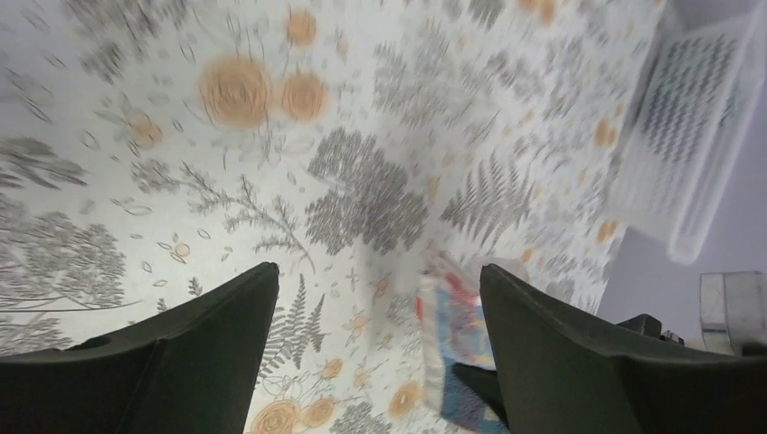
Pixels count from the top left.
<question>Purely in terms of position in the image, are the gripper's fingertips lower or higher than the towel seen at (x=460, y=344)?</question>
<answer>higher</answer>
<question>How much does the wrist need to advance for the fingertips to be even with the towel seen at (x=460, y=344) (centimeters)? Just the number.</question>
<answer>2.9</answer>
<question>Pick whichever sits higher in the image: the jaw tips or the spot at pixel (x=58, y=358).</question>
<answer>the jaw tips</answer>
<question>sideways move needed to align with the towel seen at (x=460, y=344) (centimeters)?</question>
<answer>right 5.6</answer>
